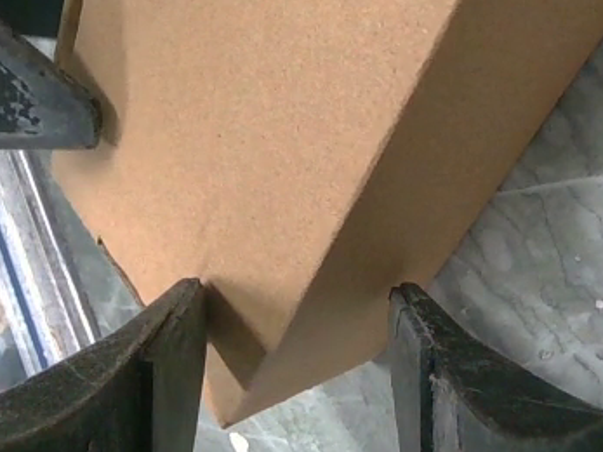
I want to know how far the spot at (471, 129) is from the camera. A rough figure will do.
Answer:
Somewhere near 120 mm.
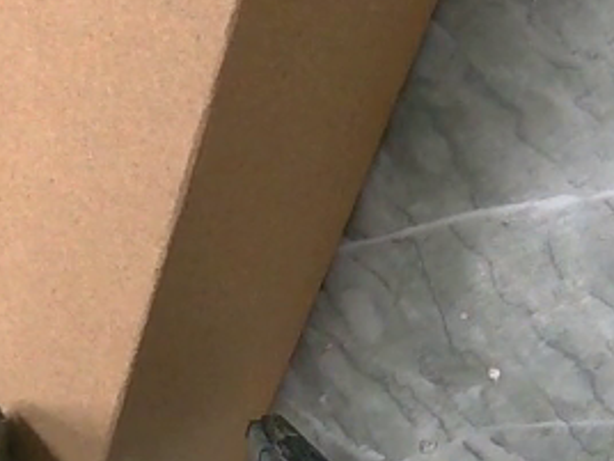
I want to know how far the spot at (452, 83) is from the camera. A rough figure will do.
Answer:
Somewhere near 150 mm.
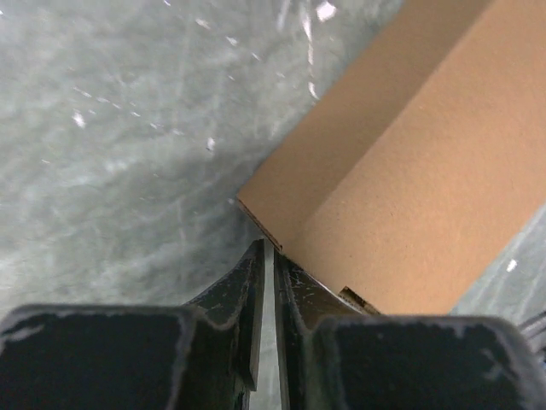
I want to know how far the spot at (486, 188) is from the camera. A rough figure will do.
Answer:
Somewhere near 146 mm.
